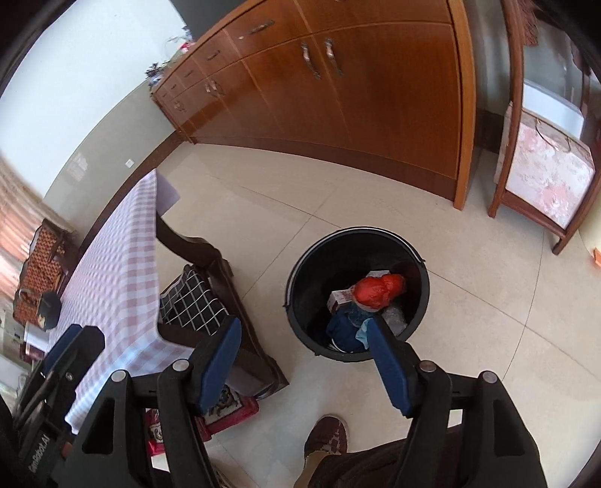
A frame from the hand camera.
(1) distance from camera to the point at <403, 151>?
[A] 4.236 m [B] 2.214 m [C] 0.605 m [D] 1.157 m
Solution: C
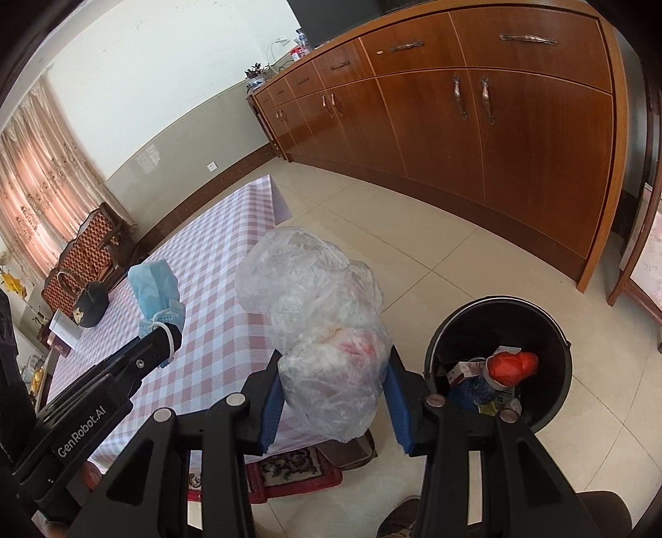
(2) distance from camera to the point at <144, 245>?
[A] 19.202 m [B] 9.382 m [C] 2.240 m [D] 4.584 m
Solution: C
